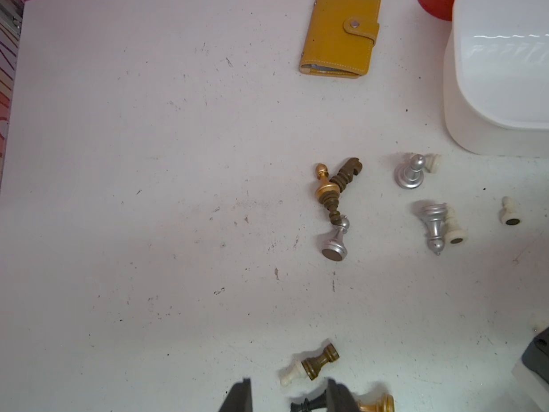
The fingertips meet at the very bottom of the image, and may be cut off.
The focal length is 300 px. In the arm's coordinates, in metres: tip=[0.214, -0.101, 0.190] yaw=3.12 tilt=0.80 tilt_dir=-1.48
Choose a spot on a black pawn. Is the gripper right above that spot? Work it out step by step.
Black pawn: at (303, 407)
Where the gripper would land: (308, 362)
Gap right in the image ≈ -0.005 m
Gap up in the image ≈ -0.033 m
Image right, in the arm's axes = (cos(yaw), sin(yaw)) = (cos(3.12), sin(3.12)) = (-1.000, 0.022)
Image up, in the arm's axes = (-sin(yaw), cos(yaw)) = (-0.022, -1.000)
Move = gap right · image right + gap up · image up = -0.005 · (-1.000, 0.022) + (-0.033) · (-0.022, -1.000) = (0.006, 0.033) m
Goal = tip + move = (0.214, -0.101) + (0.006, 0.033) = (0.220, -0.068) m
Length of the move = √(0.006² + 0.033²) = 0.034 m
Lined up (within 0.02 m)? 0.034 ≥ 0.02, so no
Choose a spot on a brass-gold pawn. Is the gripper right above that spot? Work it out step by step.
Brass-gold pawn: at (312, 363)
Where the gripper would land: (308, 362)
Gap right in the image ≈ 0.003 m
Gap up in the image ≈ -0.001 m
Image right, in the arm's axes = (cos(yaw), sin(yaw)) = (cos(3.12), sin(3.12)) = (-1.000, 0.022)
Image up, in the arm's axes = (-sin(yaw), cos(yaw)) = (-0.022, -1.000)
Move = gap right · image right + gap up · image up = 0.003 · (-1.000, 0.022) + (-0.001) · (-0.022, -1.000) = (-0.003, 0.001) m
Goal = tip + move = (0.214, -0.101) + (-0.003, 0.001) = (0.211, -0.100) m
Length of the move = √((-0.003)² + 0.001²) = 0.003 m
Lined up (within 0.02 m)? 0.003 < 0.02, so yes
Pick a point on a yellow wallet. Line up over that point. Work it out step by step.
Yellow wallet: at (344, 26)
Where the gripper would land: (308, 362)
Gap right in the image ≈ 0.050 m
Gap up in the image ≈ 0.334 m
Image right, in the arm's axes = (cos(yaw), sin(yaw)) = (cos(3.12), sin(3.12)) = (-1.000, 0.022)
Image up, in the arm's axes = (-sin(yaw), cos(yaw)) = (-0.022, -1.000)
Move = gap right · image right + gap up · image up = 0.050 · (-1.000, 0.022) + 0.334 · (-0.022, -1.000) = (-0.057, -0.333) m
Goal = tip + move = (0.214, -0.101) + (-0.057, -0.333) = (0.157, -0.434) m
Length of the move = √((-0.057)² + (-0.333)²) = 0.338 m
Lined up to begin with (within 0.02 m)? 0.338 ≥ 0.02, so no
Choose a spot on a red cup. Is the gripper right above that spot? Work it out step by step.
Red cup: at (436, 6)
Where the gripper would land: (308, 362)
Gap right in the image ≈ 0.155 m
Gap up in the image ≈ 0.355 m
Image right, in the arm's axes = (cos(yaw), sin(yaw)) = (cos(3.12), sin(3.12)) = (-1.000, 0.022)
Image up, in the arm's axes = (-sin(yaw), cos(yaw)) = (-0.022, -1.000)
Move = gap right · image right + gap up · image up = 0.155 · (-1.000, 0.022) + 0.355 · (-0.022, -1.000) = (-0.163, -0.352) m
Goal = tip + move = (0.214, -0.101) + (-0.163, -0.352) = (0.051, -0.453) m
Length of the move = √((-0.163)² + (-0.352)²) = 0.388 m
Lined up (within 0.02 m)? 0.388 ≥ 0.02, so no
